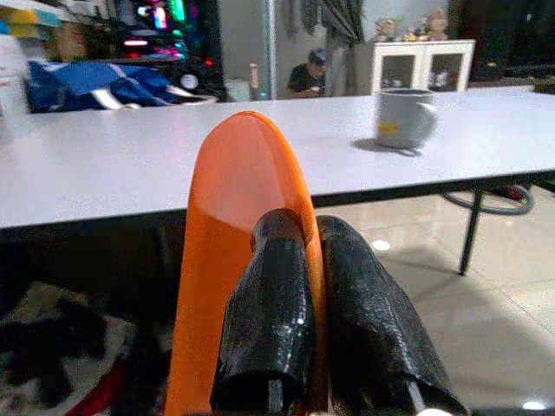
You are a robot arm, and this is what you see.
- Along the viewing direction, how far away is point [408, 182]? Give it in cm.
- 41.3 cm, roughly.
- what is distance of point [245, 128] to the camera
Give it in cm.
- About 13.7 cm.
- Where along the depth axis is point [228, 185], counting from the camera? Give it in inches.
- 6.2 in from the camera.
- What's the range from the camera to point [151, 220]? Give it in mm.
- I'd estimate 351 mm.
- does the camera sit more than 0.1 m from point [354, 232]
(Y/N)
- N
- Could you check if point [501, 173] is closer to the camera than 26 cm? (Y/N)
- N
